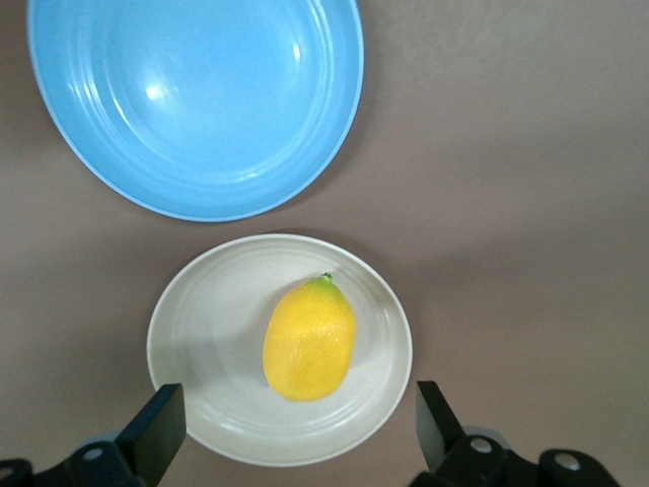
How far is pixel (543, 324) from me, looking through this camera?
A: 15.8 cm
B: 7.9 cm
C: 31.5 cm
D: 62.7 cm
C
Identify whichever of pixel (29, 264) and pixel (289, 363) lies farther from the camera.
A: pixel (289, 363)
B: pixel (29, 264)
B
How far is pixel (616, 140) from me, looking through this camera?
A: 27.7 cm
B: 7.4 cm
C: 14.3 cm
A
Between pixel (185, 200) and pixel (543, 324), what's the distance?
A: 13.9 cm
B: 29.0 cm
B
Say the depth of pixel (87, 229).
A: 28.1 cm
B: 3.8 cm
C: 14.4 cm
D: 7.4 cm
A
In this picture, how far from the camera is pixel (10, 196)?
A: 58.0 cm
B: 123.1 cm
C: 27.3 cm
C
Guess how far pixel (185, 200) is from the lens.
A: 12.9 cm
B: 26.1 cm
B
